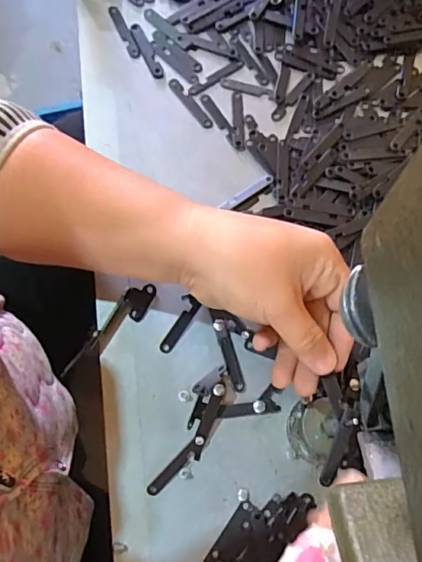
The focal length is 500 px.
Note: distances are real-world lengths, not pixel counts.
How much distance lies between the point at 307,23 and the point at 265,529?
0.399 meters

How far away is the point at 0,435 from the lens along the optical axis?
306 mm

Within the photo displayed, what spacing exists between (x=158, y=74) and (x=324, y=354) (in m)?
0.272

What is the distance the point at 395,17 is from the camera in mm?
438

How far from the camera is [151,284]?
1.198 feet

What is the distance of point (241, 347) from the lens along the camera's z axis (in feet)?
1.148

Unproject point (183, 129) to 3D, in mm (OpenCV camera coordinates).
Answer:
(-19, -111, 412)

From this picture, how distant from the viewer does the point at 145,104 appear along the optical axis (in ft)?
1.382

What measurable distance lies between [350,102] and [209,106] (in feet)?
0.371

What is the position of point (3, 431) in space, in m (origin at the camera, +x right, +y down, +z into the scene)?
(-0.130, 0.099, 0.308)

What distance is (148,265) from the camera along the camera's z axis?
301 millimetres

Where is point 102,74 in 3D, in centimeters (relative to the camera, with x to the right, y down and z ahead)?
(-8.5, -15.7, 43.3)

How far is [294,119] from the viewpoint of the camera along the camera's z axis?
41.6 centimetres

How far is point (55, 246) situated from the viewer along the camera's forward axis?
31.4 cm

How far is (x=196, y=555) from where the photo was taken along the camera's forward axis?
11.94 inches

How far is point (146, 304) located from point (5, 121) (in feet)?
0.461
